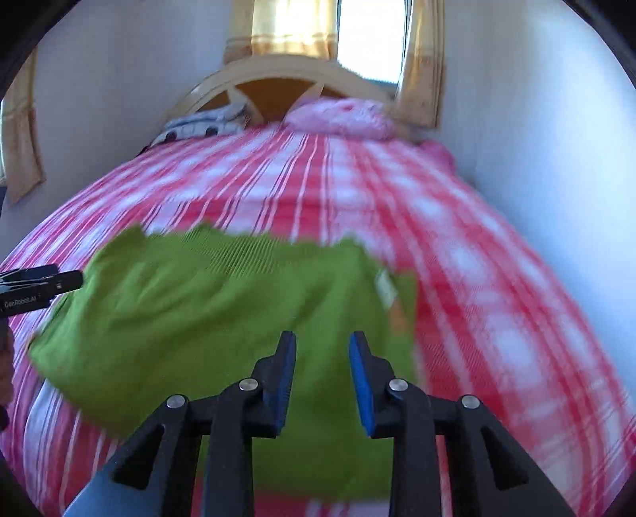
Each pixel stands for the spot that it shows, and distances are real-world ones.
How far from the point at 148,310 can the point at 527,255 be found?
63.9 centimetres

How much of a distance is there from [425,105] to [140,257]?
174.2 centimetres

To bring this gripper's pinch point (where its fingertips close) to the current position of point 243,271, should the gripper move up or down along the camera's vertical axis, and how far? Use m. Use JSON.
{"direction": "up", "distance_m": 0.039}

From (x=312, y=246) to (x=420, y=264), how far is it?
0.148 meters

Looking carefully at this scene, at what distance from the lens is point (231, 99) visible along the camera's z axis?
4.180 feet

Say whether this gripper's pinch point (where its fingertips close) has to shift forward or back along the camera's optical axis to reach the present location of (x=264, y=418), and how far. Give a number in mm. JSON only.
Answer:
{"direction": "back", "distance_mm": 64}

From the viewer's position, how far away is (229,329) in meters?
0.192

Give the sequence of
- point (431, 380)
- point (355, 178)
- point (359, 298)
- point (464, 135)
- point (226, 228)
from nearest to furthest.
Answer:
1. point (431, 380)
2. point (359, 298)
3. point (226, 228)
4. point (355, 178)
5. point (464, 135)

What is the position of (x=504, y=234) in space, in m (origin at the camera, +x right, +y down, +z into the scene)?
(0.416, -0.089, 0.428)

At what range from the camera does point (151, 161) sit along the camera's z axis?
0.767m

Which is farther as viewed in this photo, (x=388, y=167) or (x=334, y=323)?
(x=388, y=167)

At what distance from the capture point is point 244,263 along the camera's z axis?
0.912 ft

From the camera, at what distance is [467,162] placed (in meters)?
1.566

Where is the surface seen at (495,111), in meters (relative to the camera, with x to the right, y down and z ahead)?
(1.345, -1.230, 1.176)

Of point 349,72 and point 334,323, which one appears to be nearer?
point 334,323

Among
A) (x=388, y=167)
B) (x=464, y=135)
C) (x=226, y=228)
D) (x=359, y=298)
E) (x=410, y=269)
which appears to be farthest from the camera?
(x=464, y=135)

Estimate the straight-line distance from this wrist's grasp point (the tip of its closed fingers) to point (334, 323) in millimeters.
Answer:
75

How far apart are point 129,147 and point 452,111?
256.7cm

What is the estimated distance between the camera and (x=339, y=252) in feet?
0.980

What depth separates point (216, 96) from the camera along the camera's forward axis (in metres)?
1.244

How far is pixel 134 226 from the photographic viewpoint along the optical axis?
0.987 ft

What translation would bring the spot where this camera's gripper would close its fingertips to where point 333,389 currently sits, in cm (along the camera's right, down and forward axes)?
(0.9, 4.7, 3.4)

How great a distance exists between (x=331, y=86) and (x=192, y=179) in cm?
127.0

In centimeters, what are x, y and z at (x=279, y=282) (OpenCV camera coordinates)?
(-4.1, 1.0, 24.6)

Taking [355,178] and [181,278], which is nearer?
[181,278]

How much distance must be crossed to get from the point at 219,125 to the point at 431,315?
1460mm

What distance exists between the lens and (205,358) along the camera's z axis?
0.166 meters
